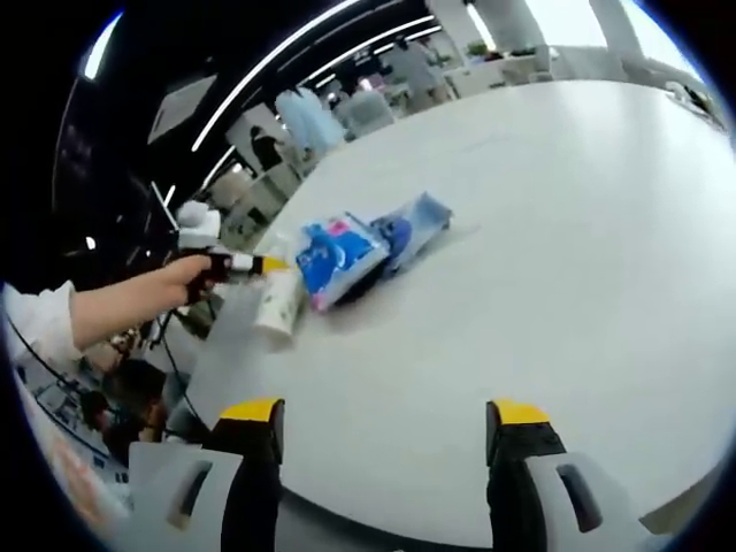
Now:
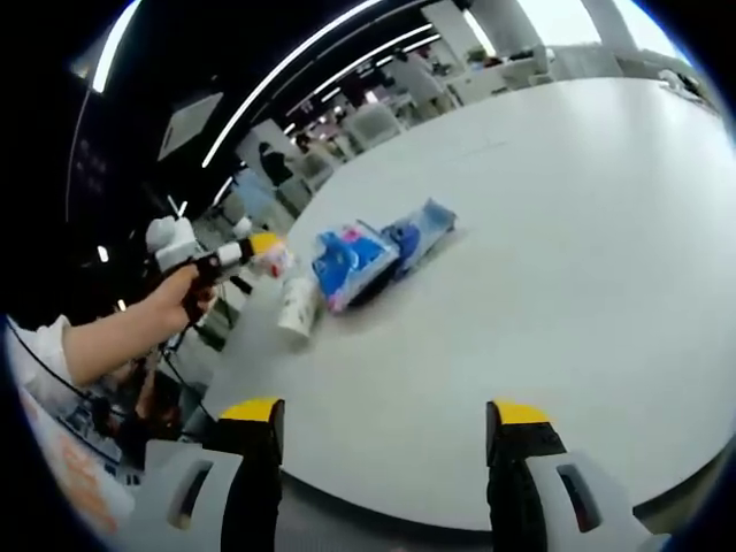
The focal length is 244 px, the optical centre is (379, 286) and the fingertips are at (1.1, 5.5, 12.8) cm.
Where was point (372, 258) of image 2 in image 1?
[359, 256]
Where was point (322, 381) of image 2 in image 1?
[306, 384]
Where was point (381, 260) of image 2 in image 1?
[369, 258]
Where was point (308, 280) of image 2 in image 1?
[291, 275]
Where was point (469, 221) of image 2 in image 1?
[465, 218]
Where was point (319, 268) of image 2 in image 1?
[303, 262]
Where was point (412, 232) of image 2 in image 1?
[403, 228]
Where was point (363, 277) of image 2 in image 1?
[349, 276]
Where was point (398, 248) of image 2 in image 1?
[388, 246]
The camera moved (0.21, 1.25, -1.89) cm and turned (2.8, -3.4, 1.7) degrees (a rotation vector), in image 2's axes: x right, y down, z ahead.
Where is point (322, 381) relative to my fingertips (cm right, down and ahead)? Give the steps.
Same point in image 1: (306, 384)
Lens distortion: too large to triangulate
Depth by eye ≈ 27.0 cm
Right of the camera ≈ -6.8 cm
Down from the camera ≈ 11.3 cm
From the fingertips = (right, down, depth) - fingertips = (-6.8, 11.3, 27.0) - (1.1, 5.5, 12.8) = (-7.9, 5.8, 14.2) cm
Would closing now pinch that exact spot? no
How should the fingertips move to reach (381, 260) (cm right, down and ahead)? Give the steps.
Same point in image 1: (369, 258)
Lens distortion: small
With the camera's turn undone = (369, 258) rotated by (-2.8, 3.4, -1.7) degrees = (383, 270)
Disparity in y = 270 - 260 = 10 px
Pixels from centre = 270 - 286 = -16 px
Depth = (focal length * move down - pixels from centre * move ahead) / disparity = (244 * 1.25 - (-16) * (-1.89)) / 10 = (305 - 30.24) / 10 = 274.76 / 10 = 27.5 cm
Right of the camera = (x - centre x) * depth / focal length = (381 - 379) * 27.5 / 244 = 0.2 cm
Down from the camera = (y - centre y) * depth / focal length = (260 - 286) * 27.5 / 244 = -2.9 cm
From the fingertips = (right, down, depth) - fingertips = (0.2, -2.9, 27.5) - (1.1, 5.5, 12.8) = (-0.9, -8.4, 14.7) cm
Would closing now pinch that exact spot? no
